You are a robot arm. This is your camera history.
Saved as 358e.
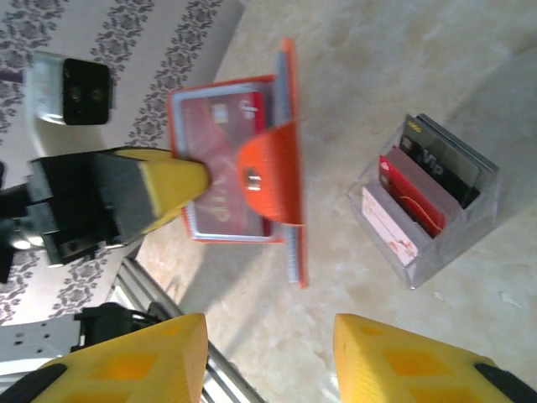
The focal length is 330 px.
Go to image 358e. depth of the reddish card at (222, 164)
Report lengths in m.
Depth: 0.202 meters.
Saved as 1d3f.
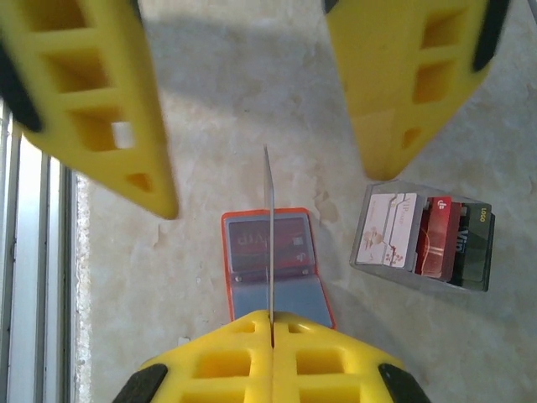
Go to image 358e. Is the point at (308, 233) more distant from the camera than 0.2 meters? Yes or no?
Yes
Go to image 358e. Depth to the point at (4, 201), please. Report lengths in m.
The camera is 0.242 meters from the point at (4, 201).
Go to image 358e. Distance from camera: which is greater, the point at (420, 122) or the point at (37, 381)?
Probably the point at (420, 122).
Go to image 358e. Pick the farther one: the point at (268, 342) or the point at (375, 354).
It's the point at (268, 342).
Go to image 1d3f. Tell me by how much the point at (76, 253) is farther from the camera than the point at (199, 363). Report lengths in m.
Roughly 0.269 meters farther from the camera.
